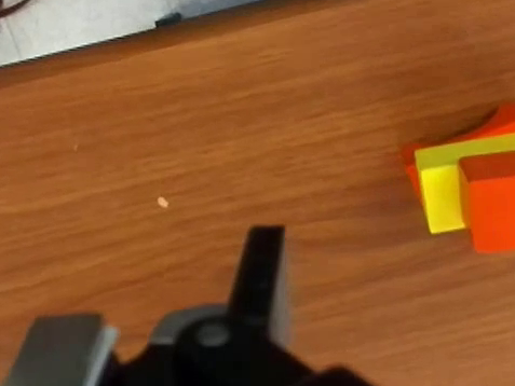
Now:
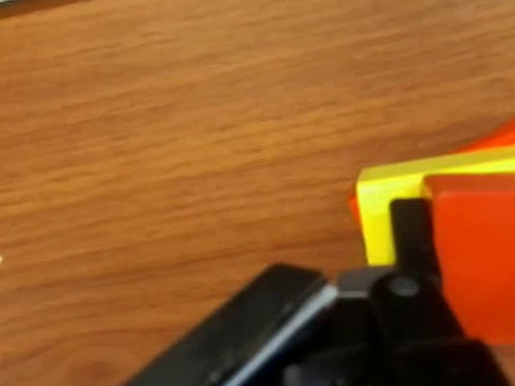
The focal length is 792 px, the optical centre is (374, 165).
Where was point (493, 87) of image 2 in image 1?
[488, 86]
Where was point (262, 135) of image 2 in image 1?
[339, 119]
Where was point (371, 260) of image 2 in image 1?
[425, 208]
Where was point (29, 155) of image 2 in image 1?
[184, 137]
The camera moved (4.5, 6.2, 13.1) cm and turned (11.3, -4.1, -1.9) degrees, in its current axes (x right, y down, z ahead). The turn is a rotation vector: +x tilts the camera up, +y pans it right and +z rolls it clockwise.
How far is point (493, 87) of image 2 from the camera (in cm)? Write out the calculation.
In image 1: (488, 86)
Lens distortion: small
Corrected for the turn = (488, 86) rotated by (-11.3, 4.1, 1.9) degrees = (547, 248)
Parallax in y = 248 - 87 = 161 px
Pixels from centre = 248 - 165 = 83 px
Depth = (focal length × move down - pixels from centre × move ahead) / parallax = (792 × 6.2 - 83 × 13.1) / 161 = (4910.4 - 1087.3) / 161 = 3823.1 / 161 = 23.7 cm
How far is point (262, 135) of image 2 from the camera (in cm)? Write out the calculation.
In image 1: (339, 119)
Lens distortion: small
Corrected for the turn = (339, 119) rotated by (-11.3, 4.1, 1.9) degrees = (395, 276)
Parallax in y = 276 - 135 = 141 px
Pixels from centre = 276 - 165 = 111 px
Depth = (focal length × move down - pixels from centre × move ahead) / parallax = (792 × 6.2 - 111 × 13.1) / 141 = (4910.4 - 1454.1) / 141 = 3456.3 / 141 = 24.5 cm
